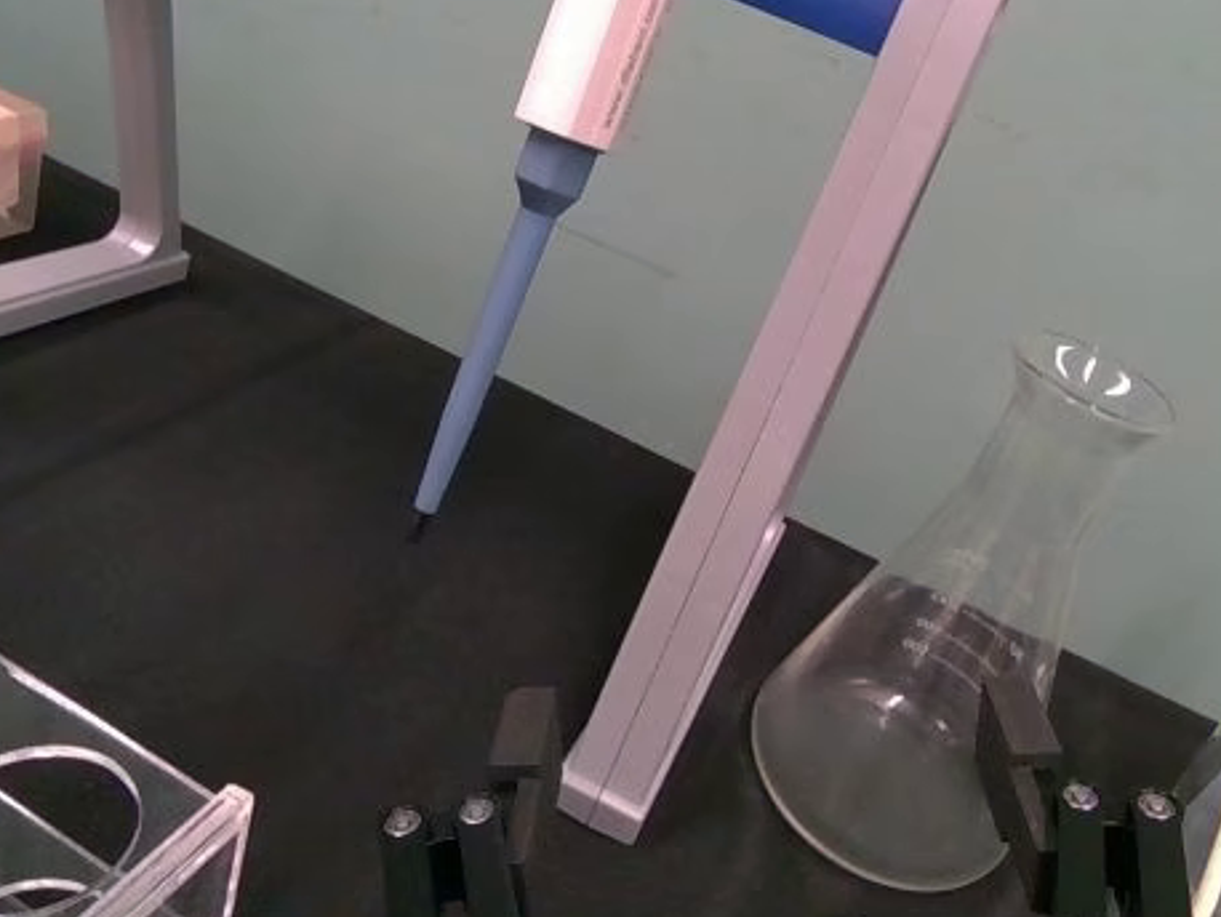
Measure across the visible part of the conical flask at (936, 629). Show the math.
Actual size ≈ 15.3 cm
Opposite edges: (845, 864), (1052, 335)
Size in pixels = sqrt((1052 - 845)^2 + (864 - 335)^2) = 568 px
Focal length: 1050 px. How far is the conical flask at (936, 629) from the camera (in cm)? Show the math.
Depth = focal length * actual size / size in pixels = 1050 * 15.3 / 568 = 28.3 cm
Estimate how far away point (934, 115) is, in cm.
23.8
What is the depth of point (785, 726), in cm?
29.3
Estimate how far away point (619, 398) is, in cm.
76.2
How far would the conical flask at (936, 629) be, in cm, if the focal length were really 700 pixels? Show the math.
Depth = focal length * actual size / size in pixels = 700 * 15.3 / 568 = 18.9 cm
